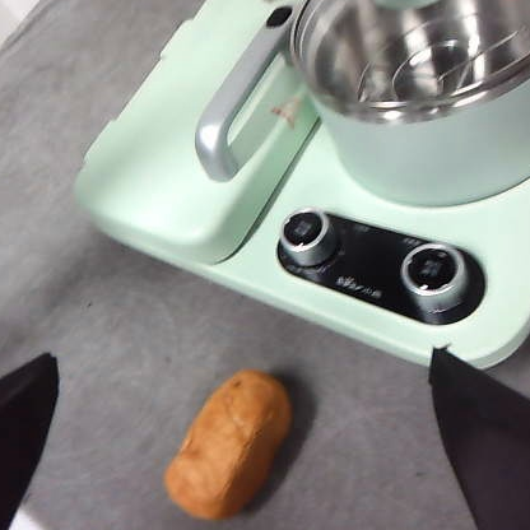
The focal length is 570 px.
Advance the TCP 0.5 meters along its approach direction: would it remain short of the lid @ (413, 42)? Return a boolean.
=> false
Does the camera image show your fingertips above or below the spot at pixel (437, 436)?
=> above
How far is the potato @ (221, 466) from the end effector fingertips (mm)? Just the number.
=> 239
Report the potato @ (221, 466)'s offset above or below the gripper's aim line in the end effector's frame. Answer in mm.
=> 177 down
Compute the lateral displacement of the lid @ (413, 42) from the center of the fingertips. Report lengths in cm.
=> 9.6 right
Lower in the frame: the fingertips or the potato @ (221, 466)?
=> the potato @ (221, 466)
